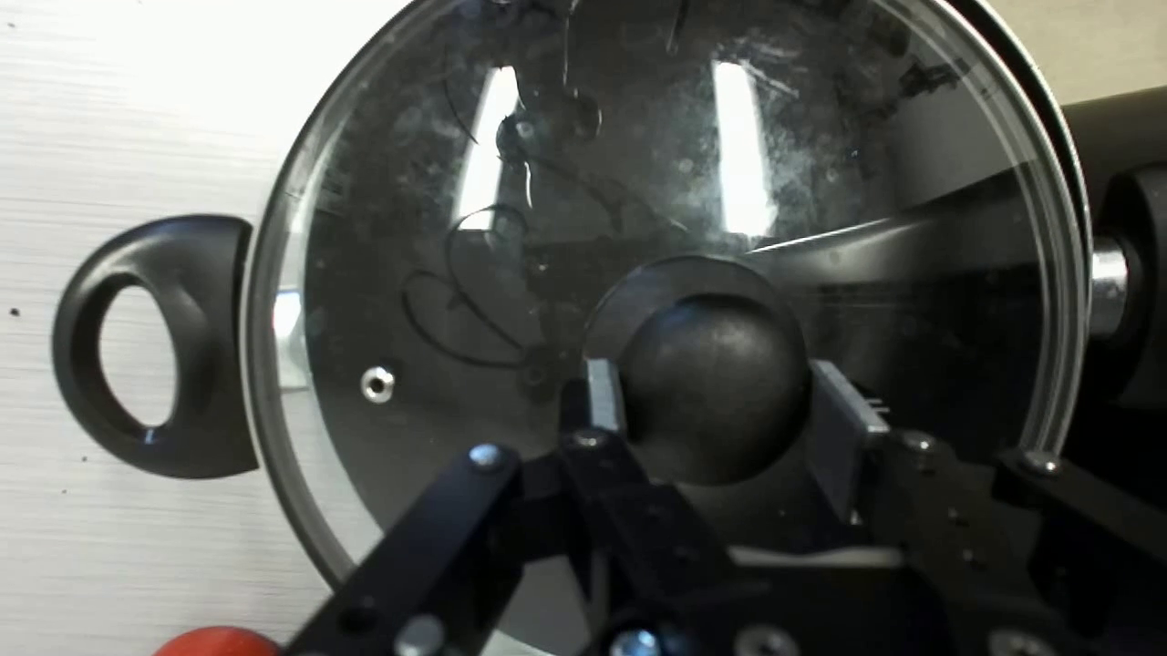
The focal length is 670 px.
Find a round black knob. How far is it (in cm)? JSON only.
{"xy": [716, 402], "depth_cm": 15.4}
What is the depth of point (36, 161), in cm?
29.4
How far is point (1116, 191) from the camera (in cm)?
22.6
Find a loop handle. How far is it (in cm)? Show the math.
Location: (211, 341)
Opposite edges: (150, 222), (155, 473)
Size in pixels = √((155 - 150)² + (473 - 222)²) = 251 px
True size ≈ 7.6 cm
Depth = focal length · true size / size in pixels = 670 · 7.6 / 251 = 20.3 cm
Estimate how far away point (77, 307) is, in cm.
19.6
